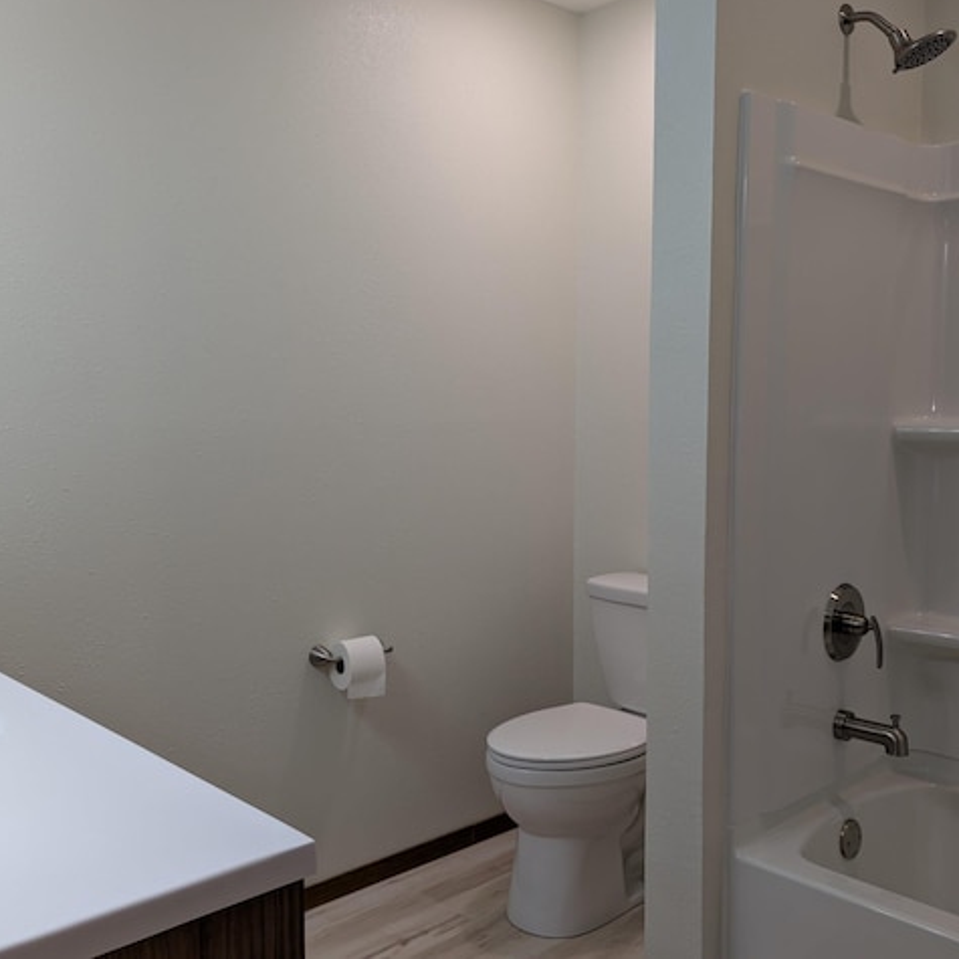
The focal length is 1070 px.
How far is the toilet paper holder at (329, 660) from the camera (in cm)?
271.7
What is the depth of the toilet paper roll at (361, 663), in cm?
270.7
